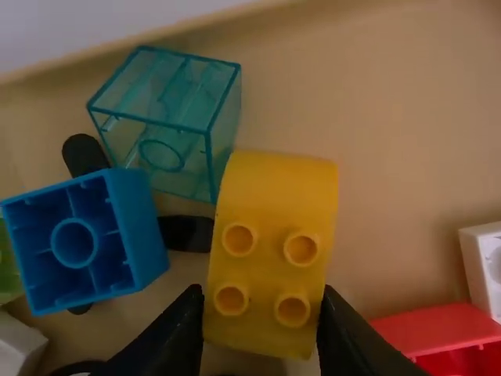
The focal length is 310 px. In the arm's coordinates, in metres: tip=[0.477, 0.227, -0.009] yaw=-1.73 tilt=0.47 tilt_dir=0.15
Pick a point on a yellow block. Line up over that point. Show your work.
Yellow block: pixel (274, 189)
Spot straight below the gripper: (258, 301)
Offset right in the picture ≈ 0.005 m
Offset up in the picture ≈ 0.035 m
Picture right, in the arm's axes = (cos(yaw), sin(yaw)) = (cos(-1.73), sin(-1.73)) = (-0.159, -0.987)
Picture up, in the arm's axes = (-sin(yaw), cos(yaw)) = (0.987, -0.159)
Move = offset right · picture right + offset up · picture up = 0.005 · (-0.159, -0.987) + 0.035 · (0.987, -0.159) = (0.034, -0.011) m
New position = tip + move = (0.477, 0.227) + (0.034, -0.011) = (0.511, 0.216) m
Length of the move = √(0.034² + (-0.011)²) = 0.036 m
Lined up before the move (within 0.02 m)? 0.036 ≥ 0.02, so no
